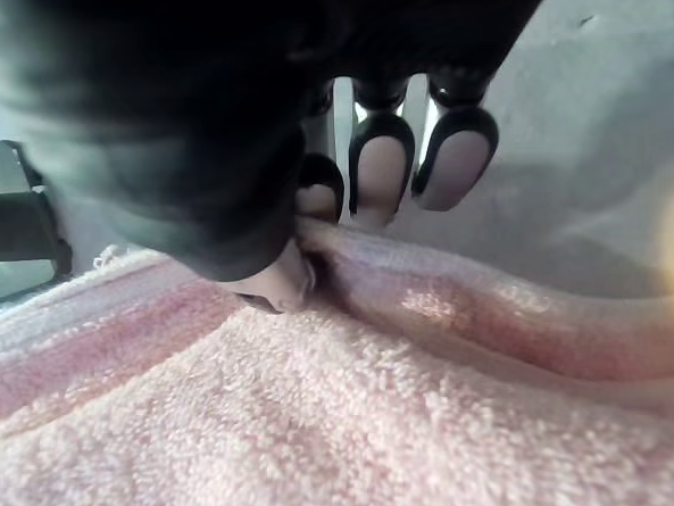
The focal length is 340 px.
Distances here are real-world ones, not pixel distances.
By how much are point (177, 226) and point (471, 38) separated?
0.217 feet

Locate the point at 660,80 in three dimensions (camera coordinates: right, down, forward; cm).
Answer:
(13.4, -7.2, 14.7)

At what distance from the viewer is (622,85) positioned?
5.87 inches

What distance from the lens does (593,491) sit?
0.241ft

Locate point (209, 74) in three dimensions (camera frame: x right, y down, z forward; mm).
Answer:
(-18, -25, 48)

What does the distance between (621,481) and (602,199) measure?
0.117m

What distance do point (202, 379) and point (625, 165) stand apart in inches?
7.15

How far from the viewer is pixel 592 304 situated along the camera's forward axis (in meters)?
0.114

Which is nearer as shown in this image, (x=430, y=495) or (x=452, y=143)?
(x=430, y=495)

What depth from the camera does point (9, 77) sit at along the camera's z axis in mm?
42

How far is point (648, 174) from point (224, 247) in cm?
17.4

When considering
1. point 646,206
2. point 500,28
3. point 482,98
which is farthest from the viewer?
point 646,206

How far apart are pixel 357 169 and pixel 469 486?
3.54 inches

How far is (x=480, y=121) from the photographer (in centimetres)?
10.1

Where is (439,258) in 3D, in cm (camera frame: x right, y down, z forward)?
(3.0, 0.2, 10.3)

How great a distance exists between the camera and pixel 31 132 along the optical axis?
4.8 centimetres

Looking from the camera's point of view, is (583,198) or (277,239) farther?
(583,198)

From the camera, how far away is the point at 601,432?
0.081 m

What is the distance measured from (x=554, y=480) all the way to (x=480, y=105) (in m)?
0.098

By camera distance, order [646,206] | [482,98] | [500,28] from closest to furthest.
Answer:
[500,28], [482,98], [646,206]

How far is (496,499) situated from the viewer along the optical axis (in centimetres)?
7.7

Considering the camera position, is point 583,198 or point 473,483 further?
point 583,198

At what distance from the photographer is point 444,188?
0.373 ft
